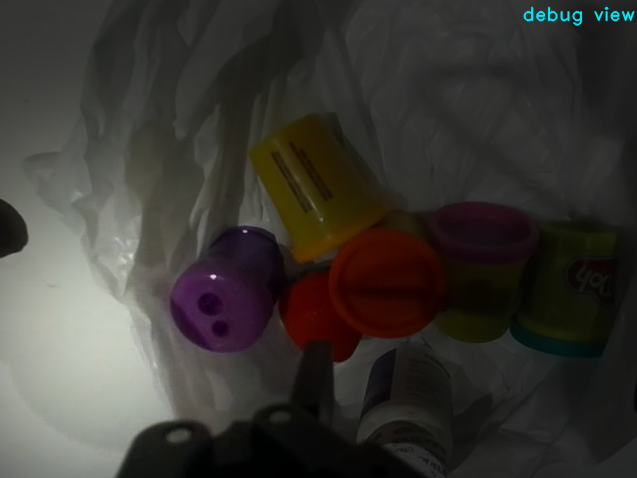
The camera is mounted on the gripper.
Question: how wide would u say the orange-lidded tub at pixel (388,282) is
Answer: 51 millimeters, roughly.

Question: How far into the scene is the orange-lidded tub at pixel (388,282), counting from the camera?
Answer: 250 millimeters, roughly.

